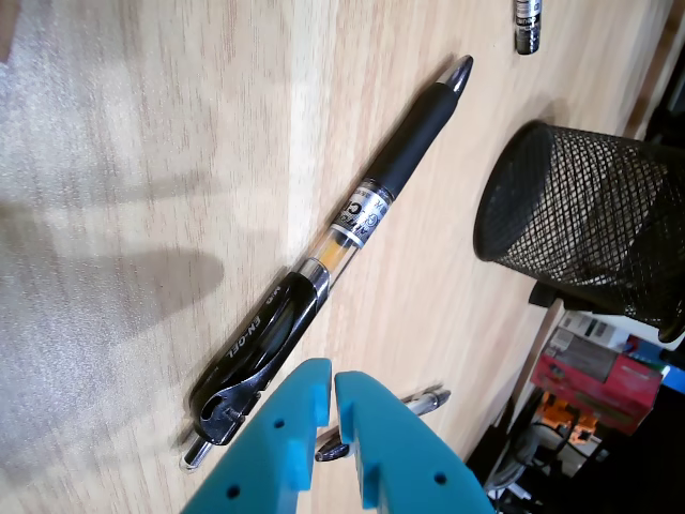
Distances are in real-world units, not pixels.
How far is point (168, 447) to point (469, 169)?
21.4 centimeters
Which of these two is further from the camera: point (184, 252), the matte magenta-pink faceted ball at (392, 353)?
This photo doesn't show any matte magenta-pink faceted ball.
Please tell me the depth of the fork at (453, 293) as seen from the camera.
I can't find the fork in this picture.
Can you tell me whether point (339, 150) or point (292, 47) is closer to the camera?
point (292, 47)
